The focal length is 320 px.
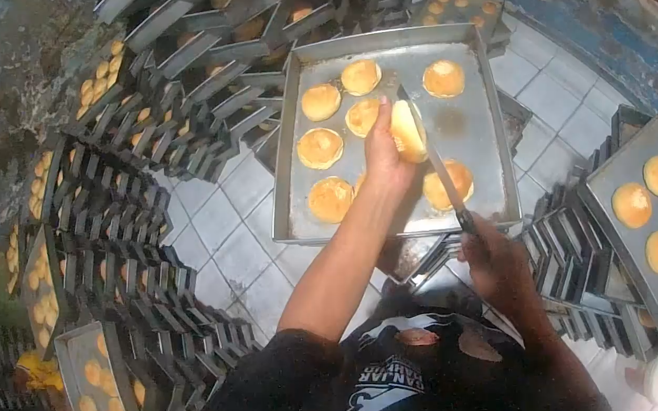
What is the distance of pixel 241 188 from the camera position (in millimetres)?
1835

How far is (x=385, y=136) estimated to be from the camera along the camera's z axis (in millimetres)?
443

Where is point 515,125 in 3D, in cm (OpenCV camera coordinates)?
(40.1, -17.7, 60.2)

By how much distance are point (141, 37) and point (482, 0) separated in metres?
1.73

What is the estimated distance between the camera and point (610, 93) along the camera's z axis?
3.852 feet

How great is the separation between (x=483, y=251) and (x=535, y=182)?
1237 millimetres

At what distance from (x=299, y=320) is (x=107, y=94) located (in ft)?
4.21

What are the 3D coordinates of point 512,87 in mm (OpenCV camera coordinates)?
(997, -667, 1495)

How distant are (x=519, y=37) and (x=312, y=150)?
1.61 m

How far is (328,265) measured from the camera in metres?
0.42

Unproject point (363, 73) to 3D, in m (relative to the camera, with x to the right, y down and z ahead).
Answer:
(0.067, -0.283, 0.652)

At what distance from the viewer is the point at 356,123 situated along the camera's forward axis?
2.087 ft

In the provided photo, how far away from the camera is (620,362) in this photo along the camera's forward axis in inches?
34.56

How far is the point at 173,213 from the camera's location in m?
1.96

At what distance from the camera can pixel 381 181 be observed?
43.9 centimetres

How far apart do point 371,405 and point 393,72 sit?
66.0 cm

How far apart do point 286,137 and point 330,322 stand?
415 mm

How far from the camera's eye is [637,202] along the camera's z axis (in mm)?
387
